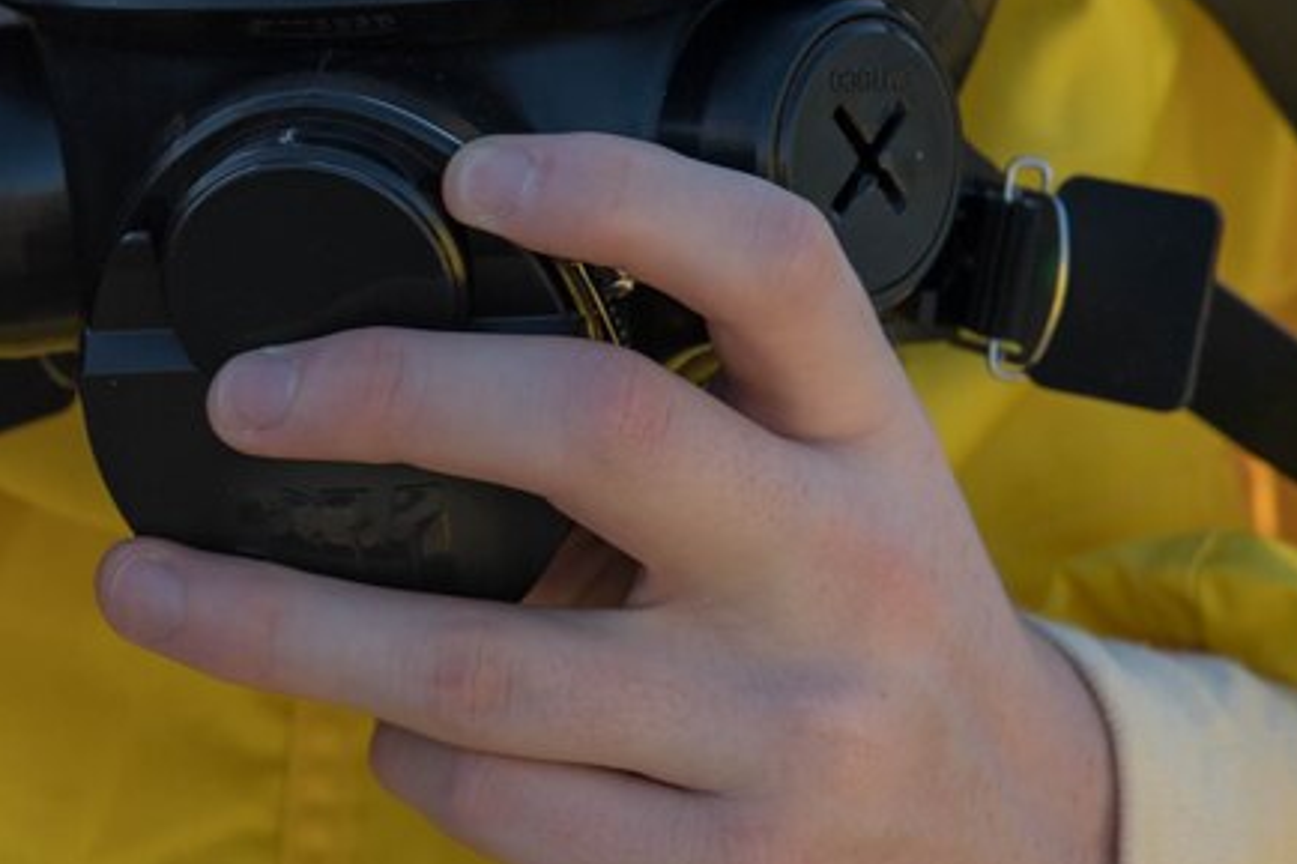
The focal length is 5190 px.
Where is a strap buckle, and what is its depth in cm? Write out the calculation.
Pixel: (1059, 273)
Endpoints: (1020, 381), (1044, 159)
Span in pixels = √((1044 − 1020)² + (381 − 159)²) = 223 px
Real span ≈ 2.9 cm
Depth = focal length × real span / span in pixels = 5190 × 2.9 / 223 = 67.5 cm
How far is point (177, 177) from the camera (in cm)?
63.2
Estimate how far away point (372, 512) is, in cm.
64.1
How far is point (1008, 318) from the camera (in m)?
0.68
